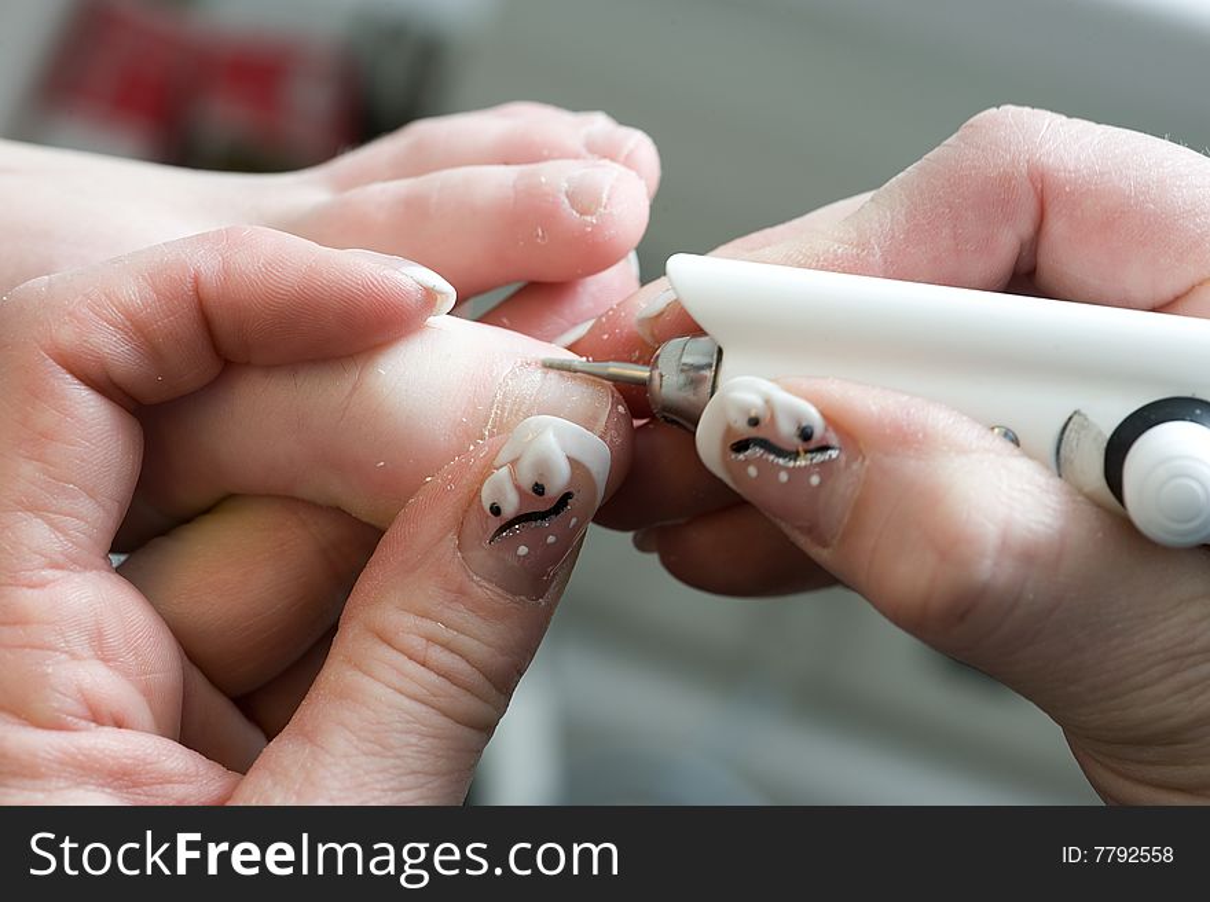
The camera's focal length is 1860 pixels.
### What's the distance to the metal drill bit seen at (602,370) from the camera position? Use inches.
Along the camera's viewing axis, the metal drill bit seen at (602,370) is 8.8 in out.

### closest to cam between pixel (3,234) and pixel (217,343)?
In this photo, of pixel (3,234) and pixel (217,343), the one closer to the camera is pixel (217,343).

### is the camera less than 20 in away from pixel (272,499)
yes

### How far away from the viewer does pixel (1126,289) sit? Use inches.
In camera coordinates, pixel (1126,289) has a depth of 9.0 in.

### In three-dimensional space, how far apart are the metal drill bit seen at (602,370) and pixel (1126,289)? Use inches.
The Euclidean distance from the metal drill bit seen at (602,370) to pixel (1126,289) measures 2.6 in.

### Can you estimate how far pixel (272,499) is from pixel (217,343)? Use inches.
The 3D distance between pixel (217,343) and pixel (272,499) comes to 1.1 in.

